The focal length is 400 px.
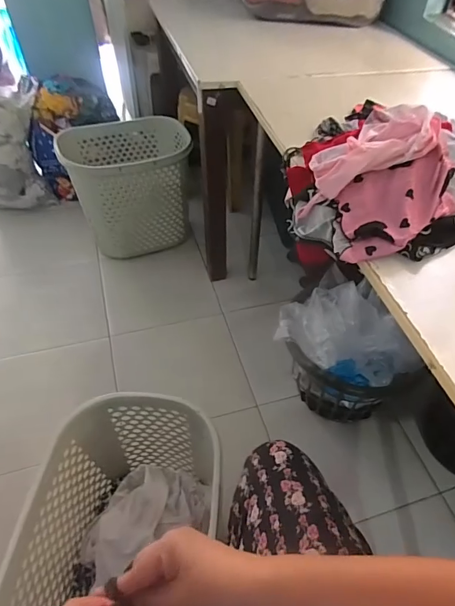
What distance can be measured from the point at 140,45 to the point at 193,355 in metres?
1.467

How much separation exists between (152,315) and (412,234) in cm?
104.4

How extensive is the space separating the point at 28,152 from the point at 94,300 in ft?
2.635

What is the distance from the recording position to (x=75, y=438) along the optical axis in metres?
0.775

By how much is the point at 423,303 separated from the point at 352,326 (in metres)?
0.424

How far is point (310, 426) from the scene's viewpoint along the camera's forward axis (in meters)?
1.150

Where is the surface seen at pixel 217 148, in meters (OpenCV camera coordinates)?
(-0.024, -0.457, 1.265)

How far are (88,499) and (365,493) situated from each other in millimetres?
689

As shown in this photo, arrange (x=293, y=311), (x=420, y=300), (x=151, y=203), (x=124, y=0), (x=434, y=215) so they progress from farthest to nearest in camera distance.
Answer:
(x=124, y=0)
(x=151, y=203)
(x=293, y=311)
(x=434, y=215)
(x=420, y=300)

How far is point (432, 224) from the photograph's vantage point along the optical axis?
646 millimetres

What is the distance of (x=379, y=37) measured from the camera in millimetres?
1446

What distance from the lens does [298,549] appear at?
1.580 ft

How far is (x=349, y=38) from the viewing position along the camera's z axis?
58.90 inches

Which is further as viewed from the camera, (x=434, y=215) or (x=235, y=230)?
(x=235, y=230)

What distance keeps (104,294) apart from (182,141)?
0.667m

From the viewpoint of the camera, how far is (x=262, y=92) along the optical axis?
1.131 meters

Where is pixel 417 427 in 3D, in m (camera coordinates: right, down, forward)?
(0.569, 0.373, 1.129)

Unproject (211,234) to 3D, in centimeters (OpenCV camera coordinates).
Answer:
(-5.2, -23.4, 144.8)

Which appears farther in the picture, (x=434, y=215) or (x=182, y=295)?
(x=182, y=295)

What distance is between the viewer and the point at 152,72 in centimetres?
190.4

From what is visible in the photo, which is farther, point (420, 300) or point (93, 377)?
point (93, 377)

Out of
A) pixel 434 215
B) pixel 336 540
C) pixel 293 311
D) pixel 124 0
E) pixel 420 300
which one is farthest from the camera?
pixel 124 0

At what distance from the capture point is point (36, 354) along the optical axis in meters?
1.355
